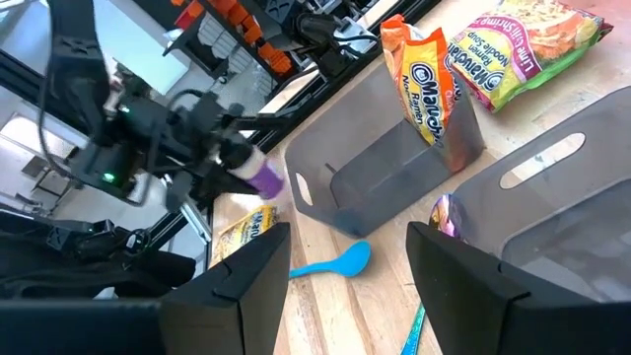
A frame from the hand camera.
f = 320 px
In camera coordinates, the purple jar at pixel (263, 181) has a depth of 450 millimetres.
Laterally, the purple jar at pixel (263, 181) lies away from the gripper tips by 86 millimetres to the left.
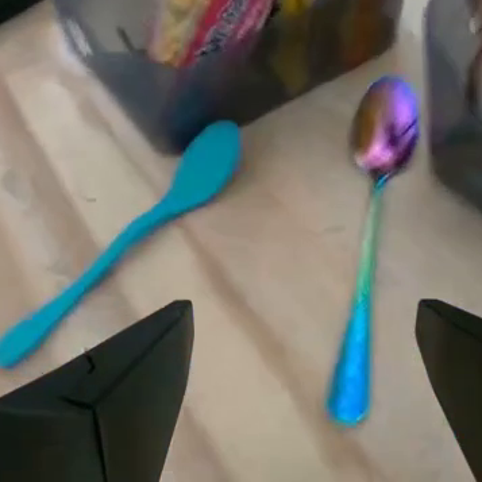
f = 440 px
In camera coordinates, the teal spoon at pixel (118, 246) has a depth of 248 millimetres.
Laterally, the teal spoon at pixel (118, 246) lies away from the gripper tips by 92 millimetres to the left.
